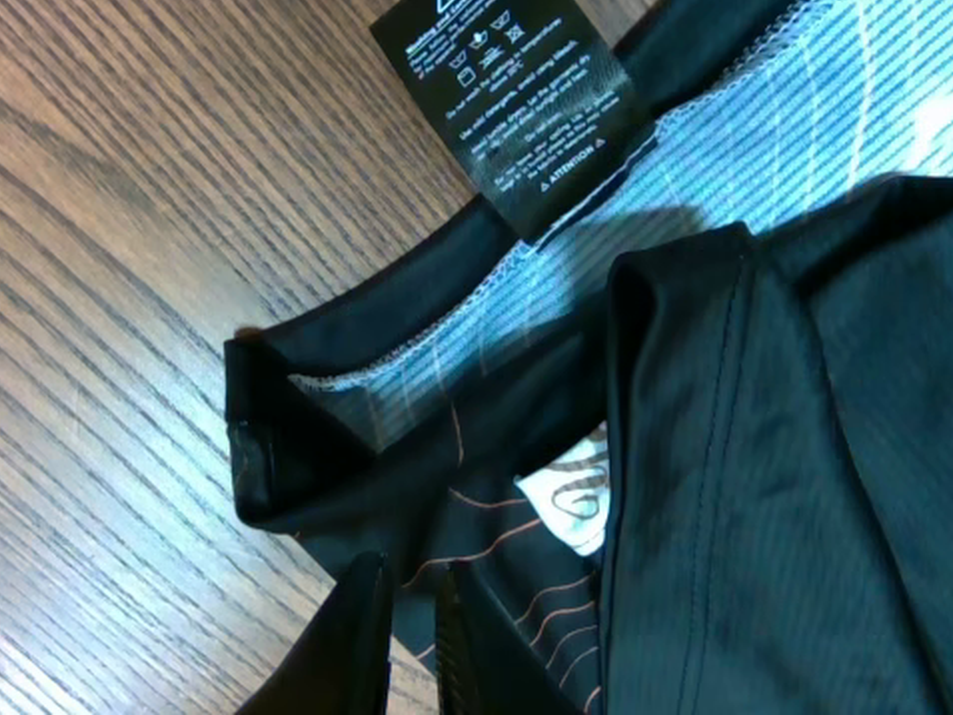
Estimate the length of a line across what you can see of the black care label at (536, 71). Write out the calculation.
Real span: about 3.0 cm
Opposite edges: (444, 139), (592, 30)
Apparent span = sqrt((592 - 444)^2 + (139 - 30)^2) = 184 px
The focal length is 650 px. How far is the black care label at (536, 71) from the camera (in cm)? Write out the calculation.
Depth = focal length * real span / apparent span = 650 * 3.0 / 184 = 10.6 cm
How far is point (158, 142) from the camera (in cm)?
13.1
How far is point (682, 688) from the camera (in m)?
0.15
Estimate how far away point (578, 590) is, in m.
0.14
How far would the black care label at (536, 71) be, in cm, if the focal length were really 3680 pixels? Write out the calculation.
Depth = focal length * real span / apparent span = 3680 * 3.0 / 184 = 60.0 cm
